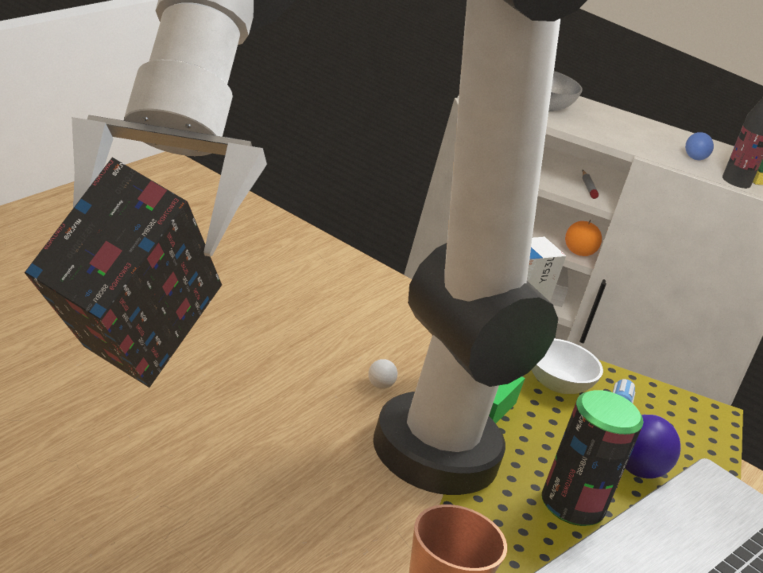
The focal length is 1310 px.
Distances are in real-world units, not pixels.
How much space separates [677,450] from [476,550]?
31.1 centimetres

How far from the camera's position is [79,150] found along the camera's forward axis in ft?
3.305

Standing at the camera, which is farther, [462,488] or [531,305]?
[462,488]

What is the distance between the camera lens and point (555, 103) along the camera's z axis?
2.680 metres

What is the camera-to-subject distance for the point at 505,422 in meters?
1.403

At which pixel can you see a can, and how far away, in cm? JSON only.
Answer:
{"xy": [591, 458], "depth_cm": 123.6}

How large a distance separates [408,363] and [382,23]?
3.833 m

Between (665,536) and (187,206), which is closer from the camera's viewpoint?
(187,206)

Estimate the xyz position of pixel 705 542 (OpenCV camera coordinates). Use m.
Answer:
(0.318, 0.251, 1.286)

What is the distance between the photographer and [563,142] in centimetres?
290.3

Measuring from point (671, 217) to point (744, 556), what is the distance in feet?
4.741

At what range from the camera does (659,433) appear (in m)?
1.340

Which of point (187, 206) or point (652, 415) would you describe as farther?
point (652, 415)

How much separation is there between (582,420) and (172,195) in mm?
501

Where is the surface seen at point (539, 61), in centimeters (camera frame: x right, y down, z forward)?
(12.6, -18.0, 104.8)

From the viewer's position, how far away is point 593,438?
4.028ft

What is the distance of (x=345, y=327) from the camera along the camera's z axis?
149.3 centimetres

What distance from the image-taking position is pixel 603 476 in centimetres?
124.5
